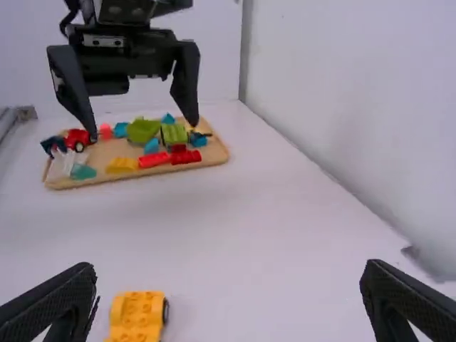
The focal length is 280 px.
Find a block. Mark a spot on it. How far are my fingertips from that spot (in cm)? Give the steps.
Where the fingertips would meet: at (230, 276), depth ≈ 9.5 cm
Block: at (149, 160), depth ≈ 59.0 cm
Forward = object depth - fingertip depth = 59.0 - 9.5 = 49.5 cm
Right of the fingertips ≈ -16.7 cm
Down from the fingertips ≈ -6.4 cm
Distance = √(forward² + right² + down²) = √(49.5² + (-16.7)² + (-6.4)²) = 52.6 cm
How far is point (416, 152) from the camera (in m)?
0.435
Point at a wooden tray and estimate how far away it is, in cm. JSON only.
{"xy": [103, 151], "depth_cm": 64.1}
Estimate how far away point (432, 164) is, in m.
0.414
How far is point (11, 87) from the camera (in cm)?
73.5
